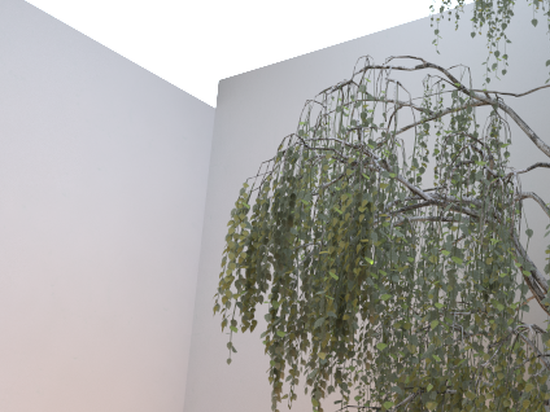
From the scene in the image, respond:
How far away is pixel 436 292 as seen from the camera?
2729mm

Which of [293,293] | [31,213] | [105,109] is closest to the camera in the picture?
[293,293]

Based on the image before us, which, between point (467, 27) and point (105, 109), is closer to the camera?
point (467, 27)

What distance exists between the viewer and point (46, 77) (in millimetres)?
5064

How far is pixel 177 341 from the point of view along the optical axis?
211 inches

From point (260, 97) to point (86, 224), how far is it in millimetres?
1134

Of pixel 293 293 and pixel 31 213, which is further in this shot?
pixel 31 213

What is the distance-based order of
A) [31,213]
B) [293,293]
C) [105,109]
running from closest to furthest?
[293,293], [31,213], [105,109]

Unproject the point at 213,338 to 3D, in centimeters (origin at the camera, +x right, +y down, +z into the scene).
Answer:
(-30, 64, 533)

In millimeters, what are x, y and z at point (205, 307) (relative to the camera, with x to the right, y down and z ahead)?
(-348, 501, 5431)

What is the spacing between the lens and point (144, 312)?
524cm

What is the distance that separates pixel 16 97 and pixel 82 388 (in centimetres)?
126

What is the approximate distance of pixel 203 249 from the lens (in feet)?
18.3

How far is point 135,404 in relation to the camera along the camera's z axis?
509 centimetres

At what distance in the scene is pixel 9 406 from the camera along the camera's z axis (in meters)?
4.60

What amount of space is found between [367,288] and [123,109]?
8.29ft

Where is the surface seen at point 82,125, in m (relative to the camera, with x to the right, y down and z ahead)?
(-0.87, -0.34, 5.17)

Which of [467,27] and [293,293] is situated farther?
[467,27]

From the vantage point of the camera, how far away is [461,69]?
4862 millimetres

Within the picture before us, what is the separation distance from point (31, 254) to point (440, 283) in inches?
96.6

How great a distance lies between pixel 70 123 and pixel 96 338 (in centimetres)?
95

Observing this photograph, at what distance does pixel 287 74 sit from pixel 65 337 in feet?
5.55

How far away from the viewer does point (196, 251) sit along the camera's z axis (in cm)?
557
